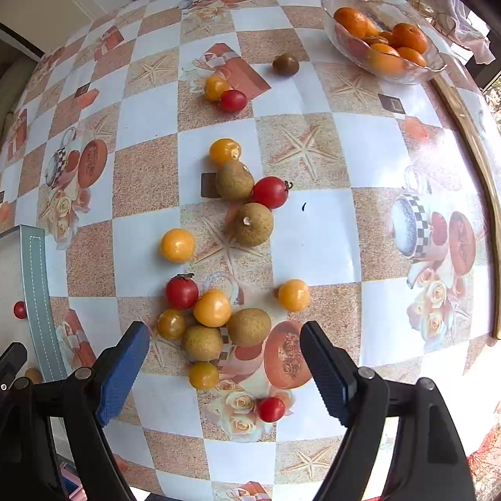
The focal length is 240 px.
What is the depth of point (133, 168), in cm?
18.1
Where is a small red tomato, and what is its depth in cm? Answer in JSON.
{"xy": [181, 291], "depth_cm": 15.1}
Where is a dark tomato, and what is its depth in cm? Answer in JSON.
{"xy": [232, 100], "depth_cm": 14.8}
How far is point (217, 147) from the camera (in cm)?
15.0
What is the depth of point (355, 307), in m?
0.145
